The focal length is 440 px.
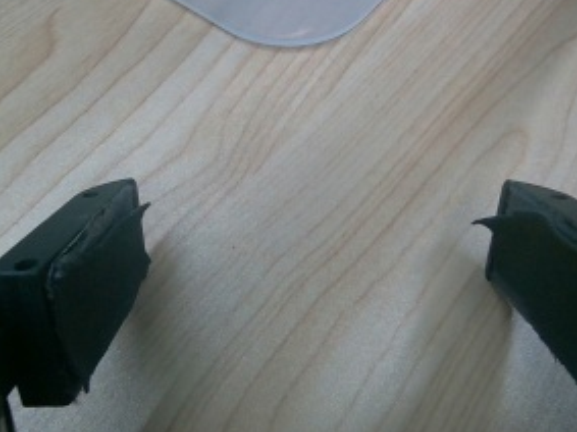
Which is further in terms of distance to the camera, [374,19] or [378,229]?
[374,19]

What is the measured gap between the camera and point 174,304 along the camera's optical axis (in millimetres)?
98

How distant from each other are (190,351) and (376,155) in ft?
0.214

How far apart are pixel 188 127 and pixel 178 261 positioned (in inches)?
1.47

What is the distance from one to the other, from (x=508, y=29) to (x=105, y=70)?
0.120 meters

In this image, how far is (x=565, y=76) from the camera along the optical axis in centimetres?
12.6

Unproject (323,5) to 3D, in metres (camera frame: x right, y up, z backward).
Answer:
(0.011, 0.065, -0.136)

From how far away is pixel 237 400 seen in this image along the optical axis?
90 mm

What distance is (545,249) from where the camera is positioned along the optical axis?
3.06 inches

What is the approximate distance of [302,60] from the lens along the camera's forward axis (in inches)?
4.99

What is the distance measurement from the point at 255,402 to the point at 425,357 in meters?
0.037

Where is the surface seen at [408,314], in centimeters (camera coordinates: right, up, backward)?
(2.7, -2.2, -9.8)

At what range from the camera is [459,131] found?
0.118 m

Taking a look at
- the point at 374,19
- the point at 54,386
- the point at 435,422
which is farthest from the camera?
the point at 374,19

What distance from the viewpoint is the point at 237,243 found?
104 mm

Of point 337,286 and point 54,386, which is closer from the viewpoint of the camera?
point 54,386

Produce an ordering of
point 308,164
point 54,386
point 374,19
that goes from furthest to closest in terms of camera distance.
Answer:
point 374,19, point 308,164, point 54,386

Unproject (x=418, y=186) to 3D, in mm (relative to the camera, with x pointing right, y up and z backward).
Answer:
(33, 7, -111)

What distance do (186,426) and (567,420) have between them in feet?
0.253

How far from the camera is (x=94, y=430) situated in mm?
87

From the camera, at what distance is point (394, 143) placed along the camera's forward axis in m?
0.116

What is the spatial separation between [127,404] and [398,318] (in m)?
0.060

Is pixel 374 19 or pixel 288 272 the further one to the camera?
pixel 374 19
